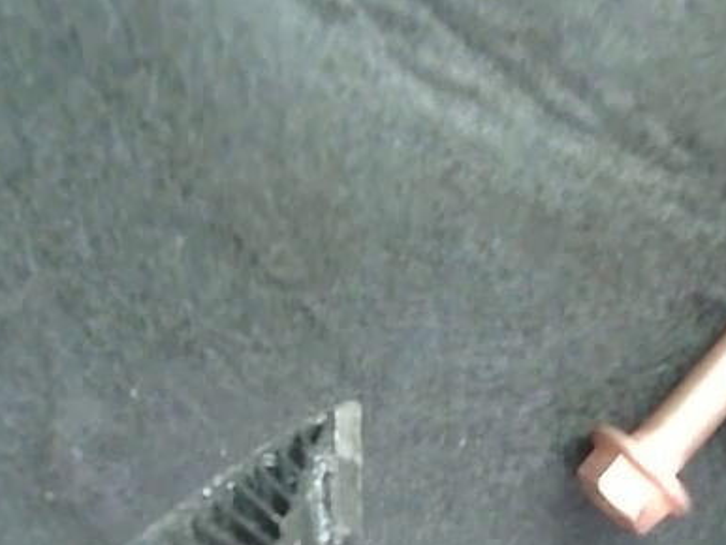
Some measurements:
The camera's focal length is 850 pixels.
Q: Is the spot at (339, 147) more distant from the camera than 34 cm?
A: nope
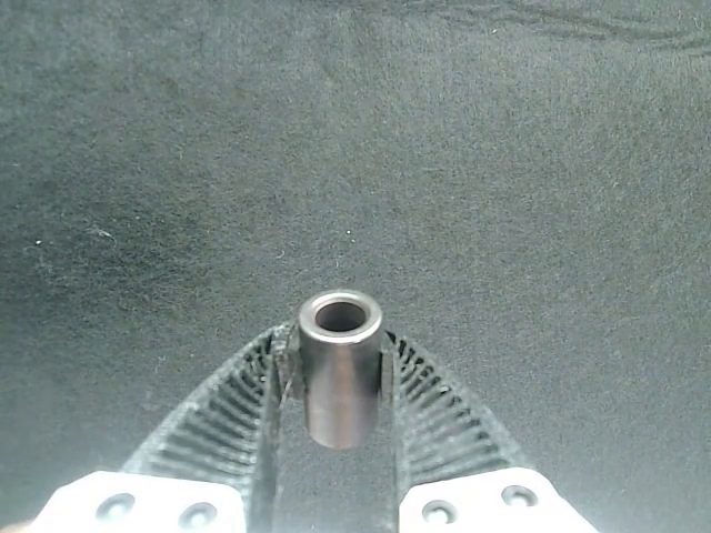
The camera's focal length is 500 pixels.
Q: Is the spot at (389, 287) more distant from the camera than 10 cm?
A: yep
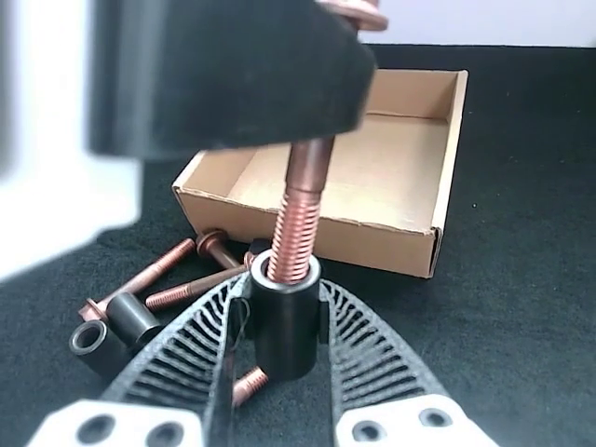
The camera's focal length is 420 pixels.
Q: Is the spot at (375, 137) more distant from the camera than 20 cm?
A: yep
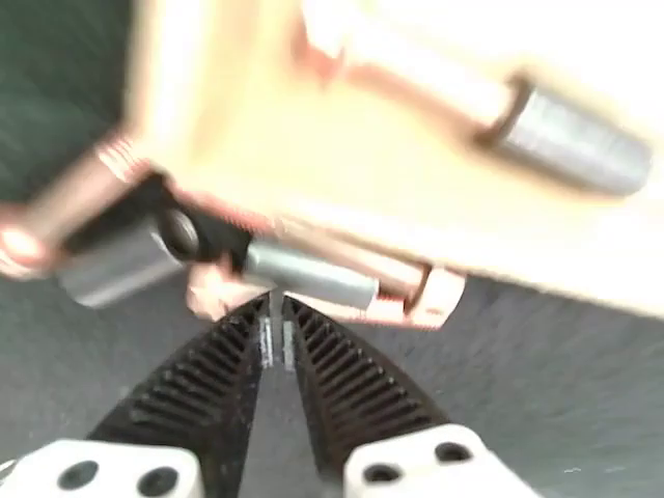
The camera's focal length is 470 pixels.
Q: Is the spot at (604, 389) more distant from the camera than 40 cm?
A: nope
